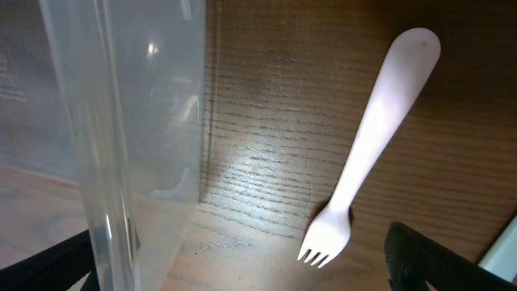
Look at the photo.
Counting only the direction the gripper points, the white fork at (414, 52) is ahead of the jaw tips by 5.2 centimetres.
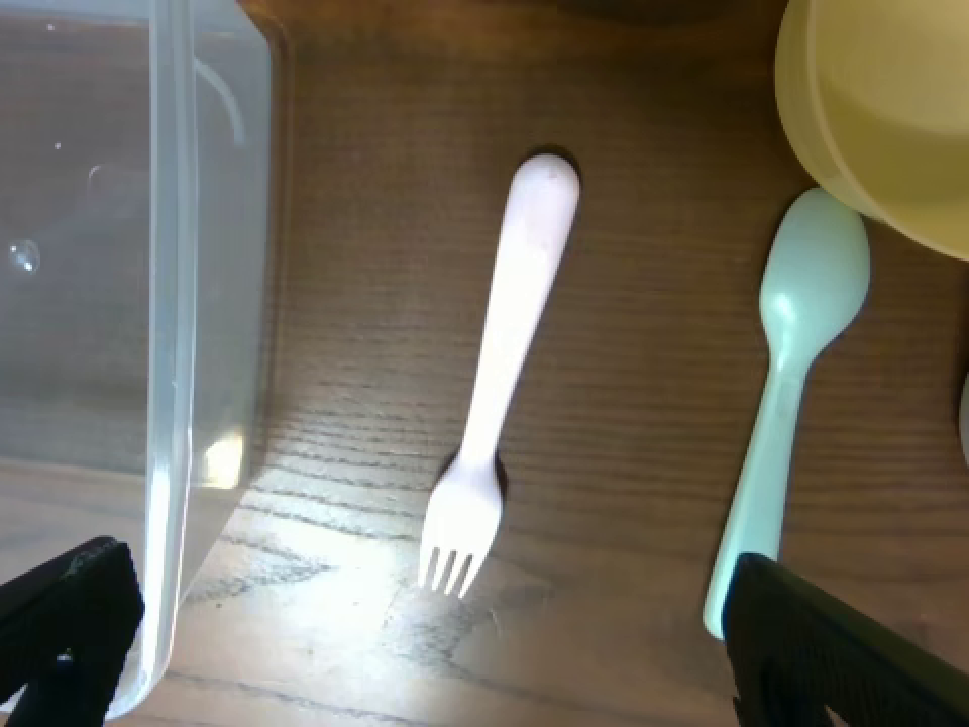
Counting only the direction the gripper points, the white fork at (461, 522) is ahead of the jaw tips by 11.3 centimetres.
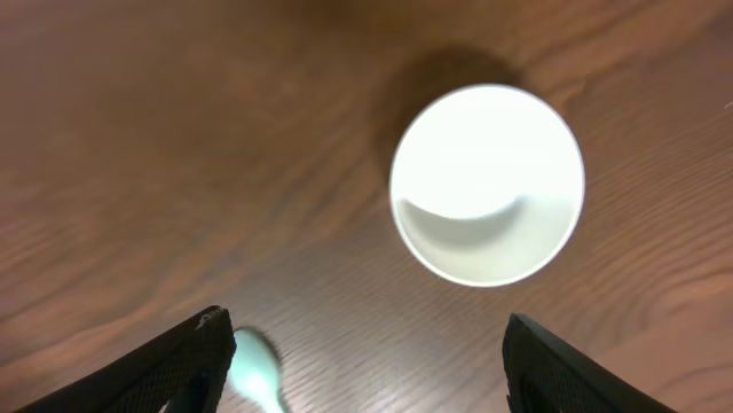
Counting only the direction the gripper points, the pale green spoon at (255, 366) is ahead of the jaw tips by 12.1 centimetres.
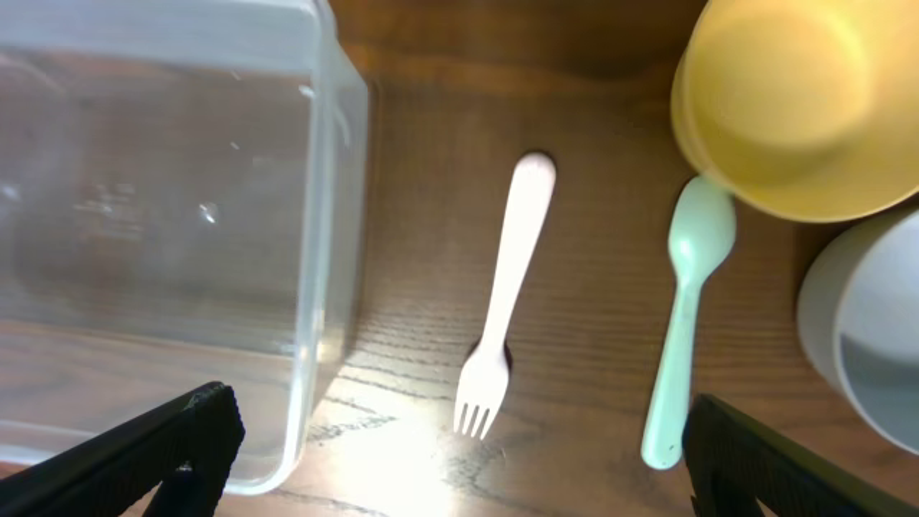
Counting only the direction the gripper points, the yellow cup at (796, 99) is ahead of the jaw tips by 17.4 centimetres.
